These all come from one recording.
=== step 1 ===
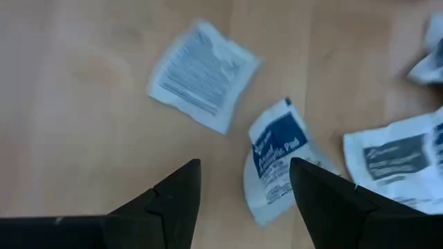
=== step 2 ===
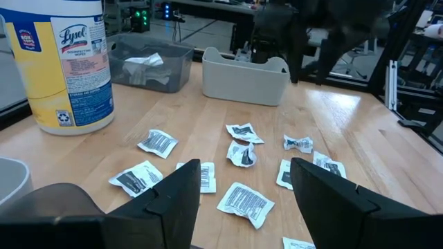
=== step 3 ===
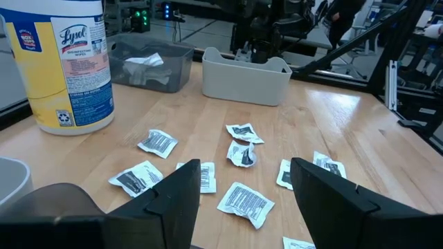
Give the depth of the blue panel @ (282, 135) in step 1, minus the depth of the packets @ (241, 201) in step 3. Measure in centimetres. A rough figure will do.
-15 centimeters
